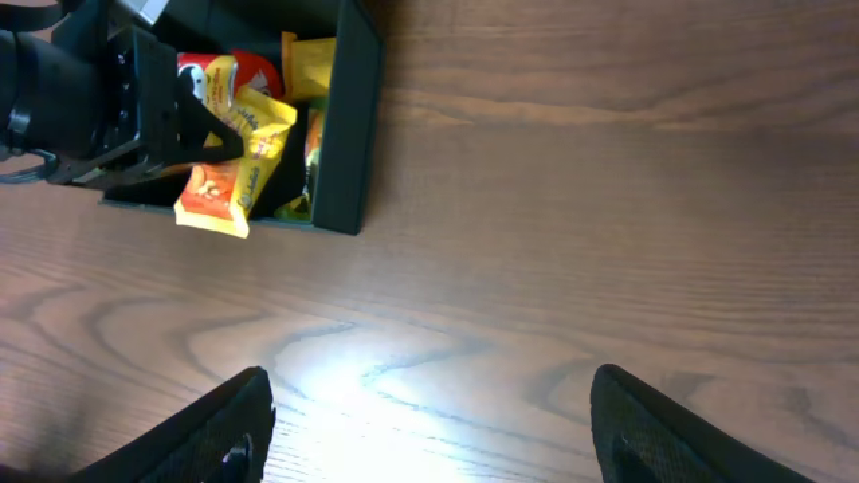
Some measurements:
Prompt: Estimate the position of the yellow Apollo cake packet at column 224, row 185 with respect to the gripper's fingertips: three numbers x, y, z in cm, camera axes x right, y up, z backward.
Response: -14.4, 7.3, -21.7

